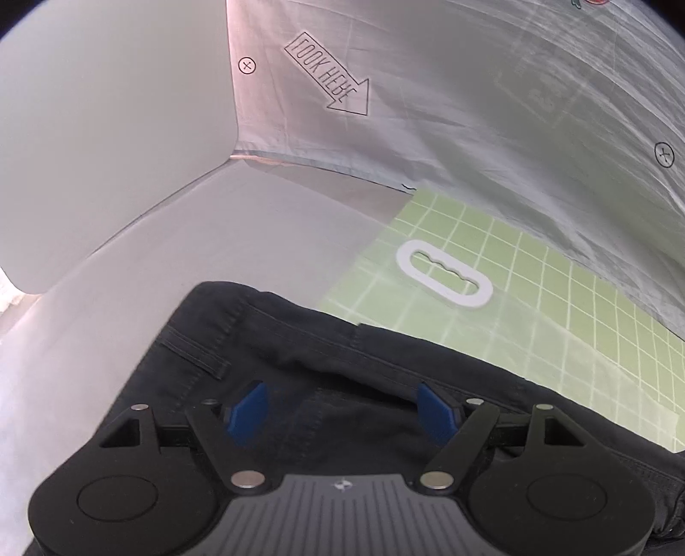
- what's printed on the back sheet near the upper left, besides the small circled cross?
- There's an outlined arrow with the words "LOOK HERE" inside it.
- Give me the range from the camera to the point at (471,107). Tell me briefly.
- About 27.9 centimetres.
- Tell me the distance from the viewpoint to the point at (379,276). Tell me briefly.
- Estimated at 29.3 centimetres.
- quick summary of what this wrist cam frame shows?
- A black gripper with blue pads is over dark folded trousers, with a green gridded sheet and a white handle behind them on a pale surface, against a silvery-grey sheet backdrop.
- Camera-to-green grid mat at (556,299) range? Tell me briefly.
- That's 28.6 centimetres.
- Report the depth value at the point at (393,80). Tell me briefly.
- Depth: 29.8 centimetres.
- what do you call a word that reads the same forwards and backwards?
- a palindrome
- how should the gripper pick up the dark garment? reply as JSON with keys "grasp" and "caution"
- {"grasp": "pinch a folded edge of the fabric between the fingers and lift slowly", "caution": "avoid catching the green gridded sheet behind it"}
